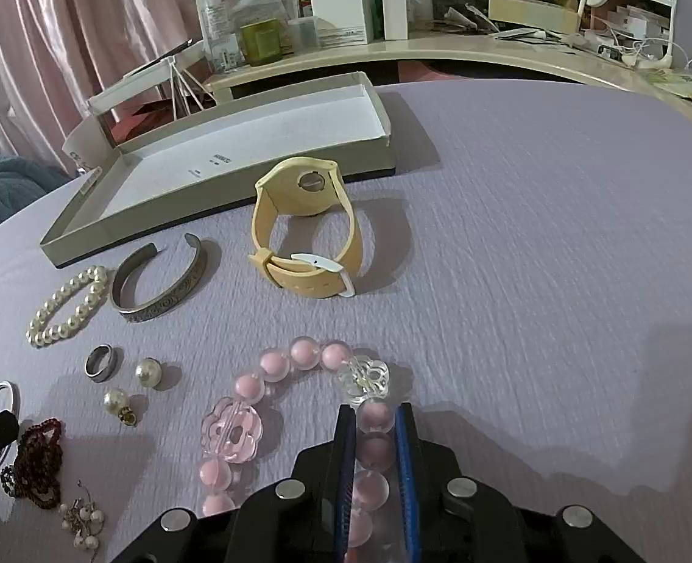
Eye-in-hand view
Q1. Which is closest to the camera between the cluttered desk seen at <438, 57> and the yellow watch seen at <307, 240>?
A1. yellow watch

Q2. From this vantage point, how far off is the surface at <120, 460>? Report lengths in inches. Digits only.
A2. 5.1

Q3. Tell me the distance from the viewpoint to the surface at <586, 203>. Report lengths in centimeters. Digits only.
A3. 19.3

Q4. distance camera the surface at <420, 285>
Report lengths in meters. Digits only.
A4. 0.168

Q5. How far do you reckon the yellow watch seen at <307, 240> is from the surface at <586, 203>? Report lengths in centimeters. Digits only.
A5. 16.9

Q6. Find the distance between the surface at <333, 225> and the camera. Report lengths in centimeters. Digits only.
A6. 20.9

